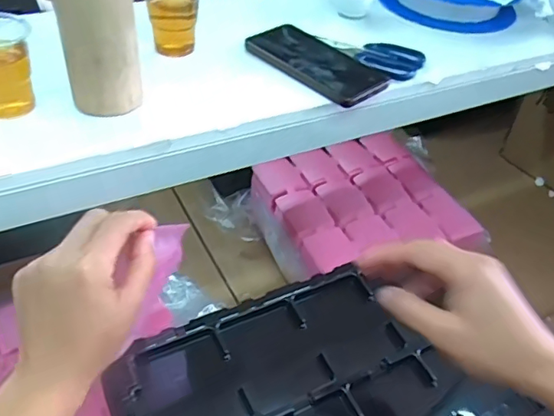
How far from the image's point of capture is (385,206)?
0.909 meters

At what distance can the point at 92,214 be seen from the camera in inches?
15.15

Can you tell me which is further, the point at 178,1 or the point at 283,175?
the point at 283,175

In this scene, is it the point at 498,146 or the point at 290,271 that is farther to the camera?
the point at 498,146

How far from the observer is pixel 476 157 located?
124.4 cm

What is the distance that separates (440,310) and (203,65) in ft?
1.264

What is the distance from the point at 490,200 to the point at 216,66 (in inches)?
34.60

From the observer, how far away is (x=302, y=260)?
85.1 cm

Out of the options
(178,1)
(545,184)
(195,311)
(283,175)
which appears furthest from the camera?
(545,184)

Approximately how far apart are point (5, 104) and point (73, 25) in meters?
0.105

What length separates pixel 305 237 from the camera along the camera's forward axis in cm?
85.6

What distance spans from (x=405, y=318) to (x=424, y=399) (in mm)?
326

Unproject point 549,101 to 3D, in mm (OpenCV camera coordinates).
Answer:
(564, -219, 1080)

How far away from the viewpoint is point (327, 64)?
1.898 ft

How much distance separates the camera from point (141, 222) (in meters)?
0.401

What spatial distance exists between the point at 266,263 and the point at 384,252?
1.943ft

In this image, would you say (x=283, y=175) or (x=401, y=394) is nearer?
(x=401, y=394)

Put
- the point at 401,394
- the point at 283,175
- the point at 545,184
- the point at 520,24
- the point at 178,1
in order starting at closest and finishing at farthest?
the point at 178,1 → the point at 401,394 → the point at 520,24 → the point at 283,175 → the point at 545,184

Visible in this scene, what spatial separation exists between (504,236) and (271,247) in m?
0.636

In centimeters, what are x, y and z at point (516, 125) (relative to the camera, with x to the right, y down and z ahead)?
(52.7, -18.1, 115.0)

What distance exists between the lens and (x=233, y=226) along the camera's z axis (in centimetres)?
103.1

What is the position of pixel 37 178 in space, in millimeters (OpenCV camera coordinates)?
(-231, -28, 512)

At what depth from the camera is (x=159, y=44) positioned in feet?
1.921
